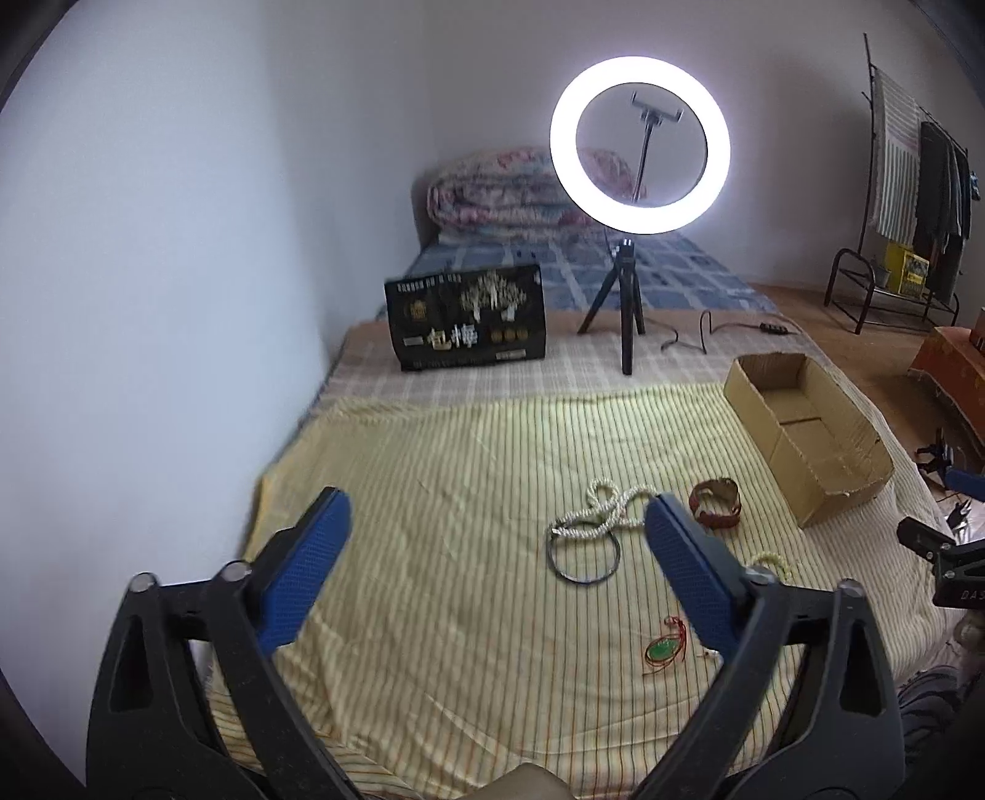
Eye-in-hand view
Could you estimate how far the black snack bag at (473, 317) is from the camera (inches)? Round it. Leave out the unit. 22
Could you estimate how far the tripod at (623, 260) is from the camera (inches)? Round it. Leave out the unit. 21
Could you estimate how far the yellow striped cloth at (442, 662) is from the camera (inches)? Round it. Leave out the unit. 10
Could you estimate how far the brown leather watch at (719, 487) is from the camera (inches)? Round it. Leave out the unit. 14
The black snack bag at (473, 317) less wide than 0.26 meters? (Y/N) Y
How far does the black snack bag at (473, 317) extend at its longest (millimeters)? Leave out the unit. 235
